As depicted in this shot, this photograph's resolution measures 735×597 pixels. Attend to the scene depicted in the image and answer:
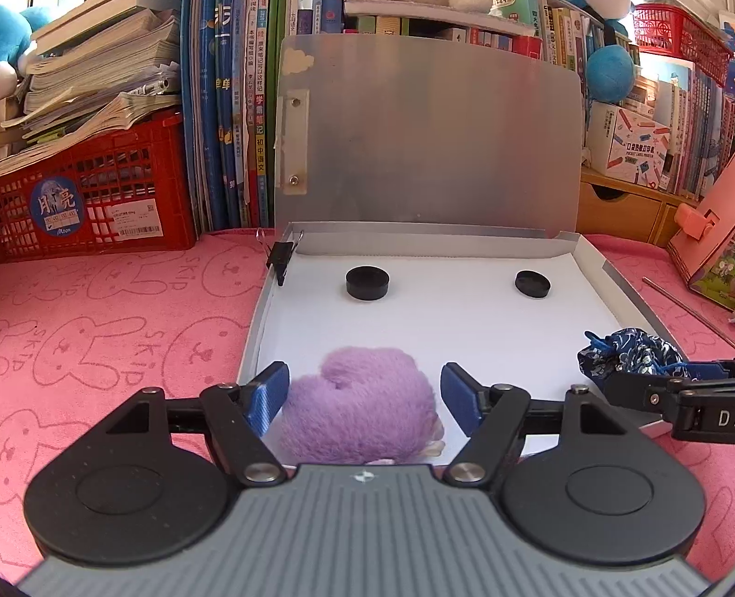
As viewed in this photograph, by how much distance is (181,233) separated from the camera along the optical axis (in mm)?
311

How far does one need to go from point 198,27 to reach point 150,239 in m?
0.22

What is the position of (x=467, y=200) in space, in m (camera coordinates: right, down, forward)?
(0.096, -0.093, 0.315)

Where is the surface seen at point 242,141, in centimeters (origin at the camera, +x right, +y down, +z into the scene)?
(-11.9, -14.9, 29.2)

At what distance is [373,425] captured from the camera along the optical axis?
0.14 metres

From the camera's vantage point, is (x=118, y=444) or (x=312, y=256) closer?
(x=118, y=444)

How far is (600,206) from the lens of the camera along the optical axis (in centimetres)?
35.8

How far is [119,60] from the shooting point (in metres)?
0.20

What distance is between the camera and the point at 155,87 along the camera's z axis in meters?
0.20

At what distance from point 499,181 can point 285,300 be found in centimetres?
22.9

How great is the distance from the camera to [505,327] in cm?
24.5

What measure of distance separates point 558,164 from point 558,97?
0.07m

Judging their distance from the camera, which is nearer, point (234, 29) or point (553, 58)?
point (234, 29)

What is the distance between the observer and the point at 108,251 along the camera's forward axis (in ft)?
1.02

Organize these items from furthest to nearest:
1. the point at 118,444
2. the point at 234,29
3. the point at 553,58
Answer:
the point at 553,58, the point at 234,29, the point at 118,444

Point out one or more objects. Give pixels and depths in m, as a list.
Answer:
- pink towel (111, 321): 0.225 m

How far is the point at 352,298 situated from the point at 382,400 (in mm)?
122

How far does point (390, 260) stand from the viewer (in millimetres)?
309
